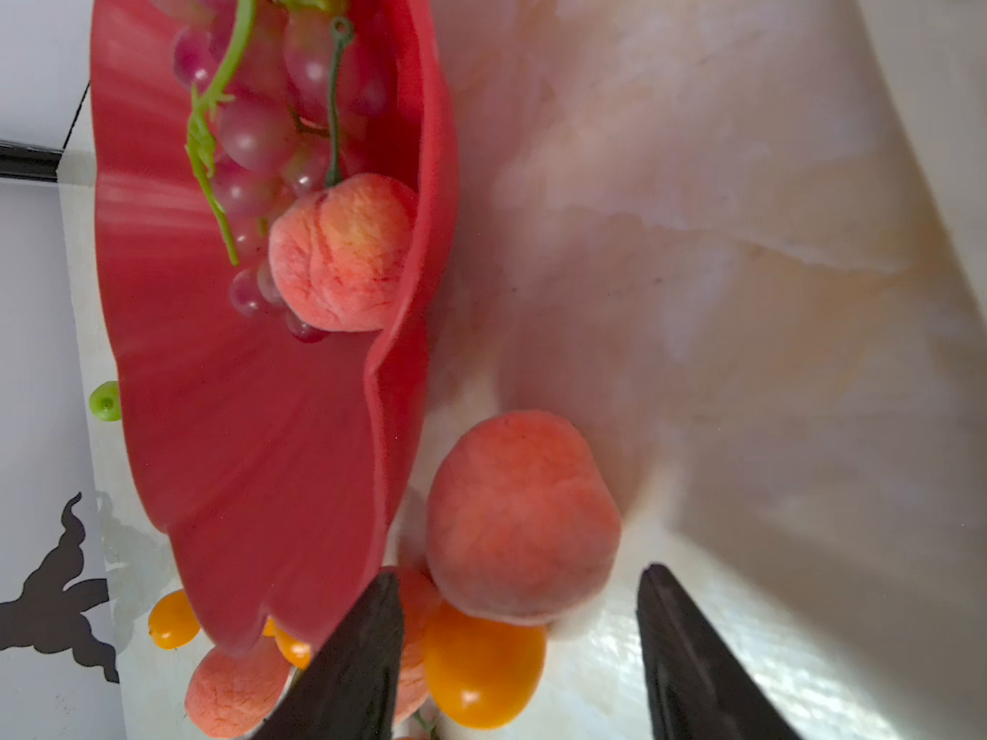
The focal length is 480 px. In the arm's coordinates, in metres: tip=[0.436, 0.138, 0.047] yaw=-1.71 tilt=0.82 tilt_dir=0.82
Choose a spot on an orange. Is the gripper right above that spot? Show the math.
Orange: at (479, 661)
Going straight down, the gripper lands at: (514, 593)
Offset right in the picture ≈ -0.018 m
Offset up in the picture ≈ -0.026 m
Picture right, in the arm's axes = (cos(yaw), sin(yaw)) = (cos(-1.71), sin(-1.71)) = (-0.139, -0.990)
Picture up, in the arm's axes = (-sin(yaw), cos(yaw)) = (0.990, -0.139)
Move = offset right × picture right + offset up × picture up = -0.018 × (-0.139, -0.990) + (-0.026) × (0.990, -0.139) = (-0.023, 0.021) m
Target = tip + move = (0.436, 0.138) + (-0.023, 0.021) = (0.413, 0.159) m
Distance to move = √((-0.023)² + 0.021²) = 0.031 m
Lined up (within 0.02 m)? 0.031 ≥ 0.02, so no
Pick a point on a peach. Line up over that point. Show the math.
Peach: at (521, 513)
Going straight down, the gripper lands at: (514, 593)
Offset right in the picture ≈ 0.003 m
Offset up in the picture ≈ 0.016 m
Picture right, in the arm's axes = (cos(yaw), sin(yaw)) = (cos(-1.71), sin(-1.71)) = (-0.139, -0.990)
Picture up, in the arm's axes = (-sin(yaw), cos(yaw)) = (0.990, -0.139)
Move = offset right × picture right + offset up × picture up = 0.003 × (-0.139, -0.990) + 0.016 × (0.990, -0.139) = (0.015, -0.005) m
Target = tip + move = (0.436, 0.138) + (0.015, -0.005) = (0.451, 0.133) m
Distance to move = √(0.015² + (-0.005)²) = 0.016 m
Lined up already (within 0.02 m)? 0.016 < 0.02, so yes
